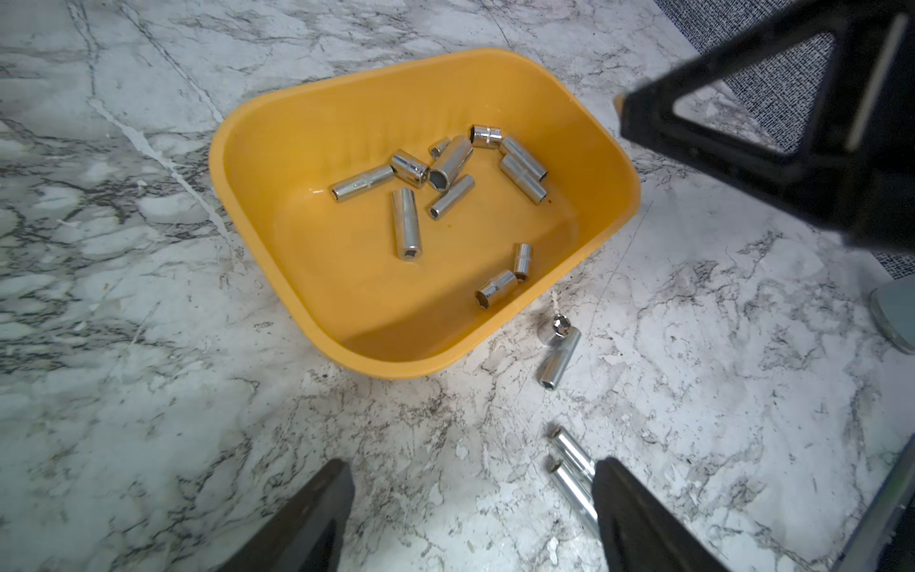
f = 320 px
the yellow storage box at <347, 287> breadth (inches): 6.2
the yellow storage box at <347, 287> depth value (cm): 19.6
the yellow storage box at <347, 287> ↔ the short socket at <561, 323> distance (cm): 13.8
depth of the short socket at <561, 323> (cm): 21.4
